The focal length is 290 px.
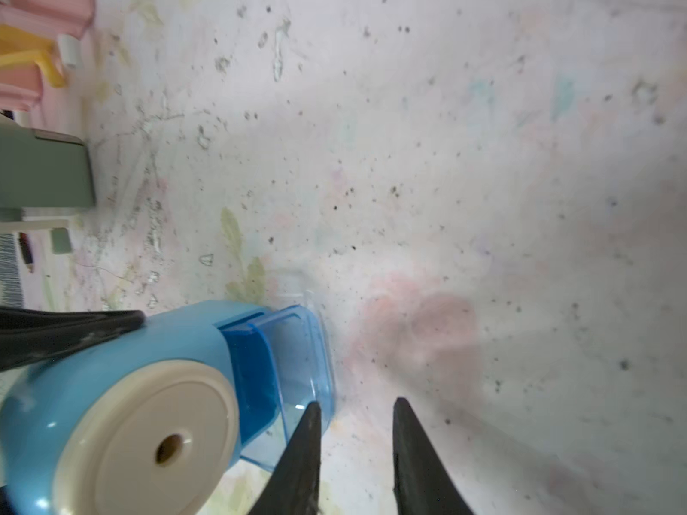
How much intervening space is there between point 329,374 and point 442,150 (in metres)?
0.10

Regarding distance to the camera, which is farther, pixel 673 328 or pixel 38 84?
pixel 38 84

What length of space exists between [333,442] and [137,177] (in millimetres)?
210

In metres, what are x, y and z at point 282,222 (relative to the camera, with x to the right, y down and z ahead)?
(-0.028, -0.015, 0.135)

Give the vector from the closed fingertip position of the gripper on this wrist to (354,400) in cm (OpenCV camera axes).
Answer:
(0.1, 0.8, 2.8)

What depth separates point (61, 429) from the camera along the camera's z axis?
8.2cm

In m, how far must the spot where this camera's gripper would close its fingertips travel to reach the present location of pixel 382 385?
0.02

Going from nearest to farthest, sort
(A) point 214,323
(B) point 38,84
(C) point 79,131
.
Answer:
(A) point 214,323, (C) point 79,131, (B) point 38,84

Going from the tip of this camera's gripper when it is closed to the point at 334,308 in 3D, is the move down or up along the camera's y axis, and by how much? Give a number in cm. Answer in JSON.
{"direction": "up", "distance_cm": 2.9}

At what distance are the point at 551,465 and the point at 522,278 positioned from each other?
0.05m

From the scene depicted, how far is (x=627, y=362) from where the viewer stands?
72mm

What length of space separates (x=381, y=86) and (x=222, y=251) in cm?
11.6

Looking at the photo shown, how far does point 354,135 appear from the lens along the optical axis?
0.357ft

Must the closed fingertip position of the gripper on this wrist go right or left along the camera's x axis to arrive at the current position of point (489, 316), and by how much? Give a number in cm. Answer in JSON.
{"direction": "right", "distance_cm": 4.2}

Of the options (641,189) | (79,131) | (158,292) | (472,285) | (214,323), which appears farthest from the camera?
(79,131)

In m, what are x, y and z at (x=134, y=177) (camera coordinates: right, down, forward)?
(-0.151, -0.055, 0.214)

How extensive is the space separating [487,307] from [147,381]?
0.11 m

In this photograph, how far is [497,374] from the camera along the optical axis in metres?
0.09

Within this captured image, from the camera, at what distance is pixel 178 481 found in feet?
0.32

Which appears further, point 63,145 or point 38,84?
point 38,84

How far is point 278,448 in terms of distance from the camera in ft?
0.45

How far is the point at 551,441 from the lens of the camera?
84 millimetres

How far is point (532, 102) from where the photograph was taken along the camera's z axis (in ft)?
0.25

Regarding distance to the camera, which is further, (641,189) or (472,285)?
(472,285)

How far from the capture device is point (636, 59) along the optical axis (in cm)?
6.4

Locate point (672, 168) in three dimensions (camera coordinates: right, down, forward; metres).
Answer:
(0.076, -0.019, 0.063)

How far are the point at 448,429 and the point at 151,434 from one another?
0.10 metres
